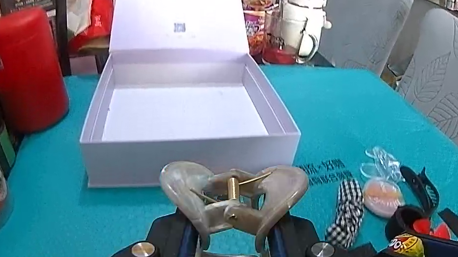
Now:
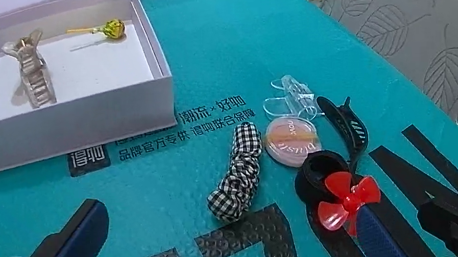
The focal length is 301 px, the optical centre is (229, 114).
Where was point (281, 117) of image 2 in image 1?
[374, 178]
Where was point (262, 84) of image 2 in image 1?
[357, 151]
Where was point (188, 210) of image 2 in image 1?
hidden
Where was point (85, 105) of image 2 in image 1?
[228, 144]
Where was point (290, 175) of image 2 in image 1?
[381, 223]
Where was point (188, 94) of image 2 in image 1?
[298, 152]
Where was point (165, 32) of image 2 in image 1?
hidden
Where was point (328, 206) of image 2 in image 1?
hidden
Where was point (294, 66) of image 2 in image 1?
[381, 140]
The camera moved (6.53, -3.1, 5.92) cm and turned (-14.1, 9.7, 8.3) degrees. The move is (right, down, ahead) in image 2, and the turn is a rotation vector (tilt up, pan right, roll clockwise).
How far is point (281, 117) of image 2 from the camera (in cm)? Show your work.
Same point in image 1: (374, 178)
Lens distortion: too large to triangulate
Depth by eye ≈ 28.3 cm
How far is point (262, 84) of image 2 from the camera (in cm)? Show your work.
Same point in image 1: (357, 151)
Lens distortion: too large to triangulate
Depth by eye ≈ 33.2 cm
